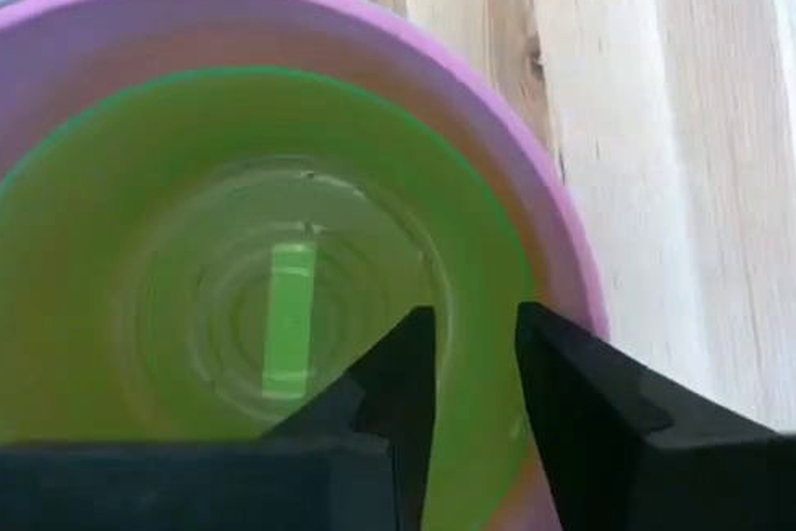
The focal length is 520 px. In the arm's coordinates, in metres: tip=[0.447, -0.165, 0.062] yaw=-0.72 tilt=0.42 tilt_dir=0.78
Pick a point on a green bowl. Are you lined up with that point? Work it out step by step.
Green bowl: pixel (230, 222)
Spot straight below the gripper: (466, 320)
Error right in the image ~ -0.066 m
Error up in the image ~ 0.026 m
Image right, in the arm's axes = (cos(yaw), sin(yaw)) = (cos(-0.72), sin(-0.72)) = (0.752, -0.659)
Image up, in the arm's axes = (-sin(yaw), cos(yaw)) = (0.659, 0.752)
Move = error right * image right + error up * image up = -0.066 * (0.752, -0.659) + 0.026 * (0.659, 0.752) = (-0.032, 0.063) m
Goal = tip + move = (0.447, -0.165) + (-0.032, 0.063) = (0.415, -0.102) m
Length of the move = sqrt((-0.032)**2 + 0.063**2) = 0.071 m
Lined up (within 0.02 m)? 0.071 >= 0.02, so no
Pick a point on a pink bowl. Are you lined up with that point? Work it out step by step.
Pink bowl: pixel (112, 31)
Spot straight below the gripper: (466, 320)
Error right in the image ~ -0.074 m
Error up in the image ~ 0.060 m
Image right, in the arm's axes = (cos(yaw), sin(yaw)) = (cos(-0.72), sin(-0.72)) = (0.752, -0.659)
Image up, in the arm's axes = (-sin(yaw), cos(yaw)) = (0.659, 0.752)
Move = error right * image right + error up * image up = -0.074 * (0.752, -0.659) + 0.060 * (0.659, 0.752) = (-0.016, 0.094) m
Goal = tip + move = (0.447, -0.165) + (-0.016, 0.094) = (0.431, -0.071) m
Length of the move = sqrt((-0.016)**2 + 0.094**2) = 0.095 m
Lined up (within 0.02 m)? 0.095 >= 0.02, so no
